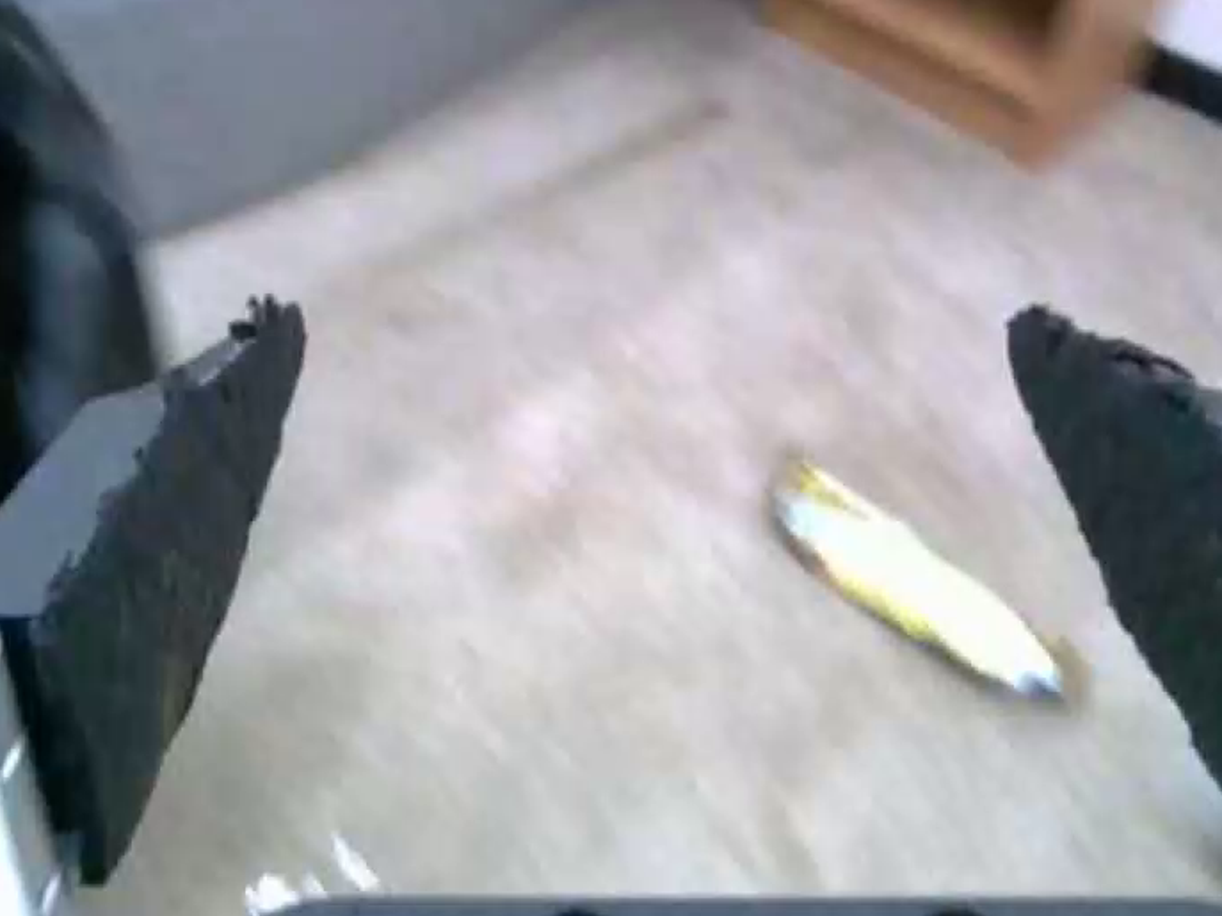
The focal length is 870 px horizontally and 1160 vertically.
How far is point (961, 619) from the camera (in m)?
0.555
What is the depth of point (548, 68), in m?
1.072
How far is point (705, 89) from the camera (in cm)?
107.0
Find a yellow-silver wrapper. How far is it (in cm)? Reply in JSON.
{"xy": [915, 578], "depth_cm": 57.6}
